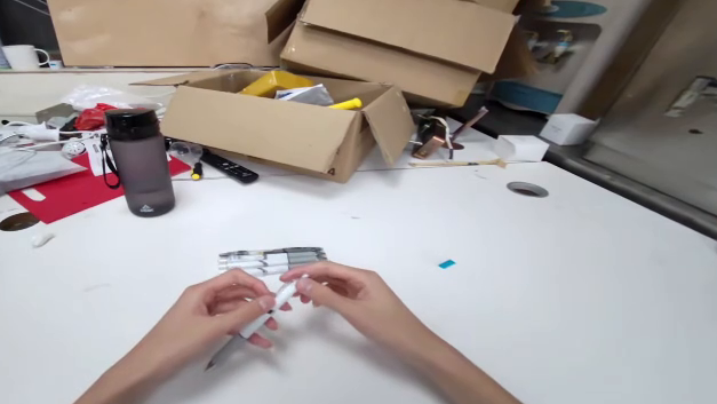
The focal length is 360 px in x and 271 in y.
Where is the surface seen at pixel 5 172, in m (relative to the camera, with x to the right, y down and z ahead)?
(-0.610, -0.058, 0.499)

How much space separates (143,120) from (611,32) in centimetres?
104.6

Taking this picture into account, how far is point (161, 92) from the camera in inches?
36.30

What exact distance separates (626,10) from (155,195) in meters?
1.105

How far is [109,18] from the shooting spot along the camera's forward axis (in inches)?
32.21

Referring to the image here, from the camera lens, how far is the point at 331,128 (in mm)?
588

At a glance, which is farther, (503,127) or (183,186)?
(503,127)

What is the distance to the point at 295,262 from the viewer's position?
49.6 cm

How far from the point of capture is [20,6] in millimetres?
744

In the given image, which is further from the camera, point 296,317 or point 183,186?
point 183,186

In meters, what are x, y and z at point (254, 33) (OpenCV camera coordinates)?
(-0.315, -0.688, 0.988)

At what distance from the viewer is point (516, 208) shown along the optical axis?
71.3 cm

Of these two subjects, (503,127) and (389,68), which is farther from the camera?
(503,127)

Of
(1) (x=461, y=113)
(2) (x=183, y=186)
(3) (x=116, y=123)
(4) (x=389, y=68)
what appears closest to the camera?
(3) (x=116, y=123)

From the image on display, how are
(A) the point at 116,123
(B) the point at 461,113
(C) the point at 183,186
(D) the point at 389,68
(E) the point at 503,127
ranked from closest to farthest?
(A) the point at 116,123 → (C) the point at 183,186 → (D) the point at 389,68 → (E) the point at 503,127 → (B) the point at 461,113

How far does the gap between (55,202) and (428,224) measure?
629 millimetres

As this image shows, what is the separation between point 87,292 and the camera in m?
0.398

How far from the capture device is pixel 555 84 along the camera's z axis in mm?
1066

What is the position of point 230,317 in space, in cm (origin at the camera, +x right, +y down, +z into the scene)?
(-11.5, 13.5, 32.3)

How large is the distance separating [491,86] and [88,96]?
3.981 feet

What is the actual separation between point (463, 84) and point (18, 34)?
128.2 cm

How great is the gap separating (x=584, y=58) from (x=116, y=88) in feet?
4.000

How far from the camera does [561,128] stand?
3.065ft
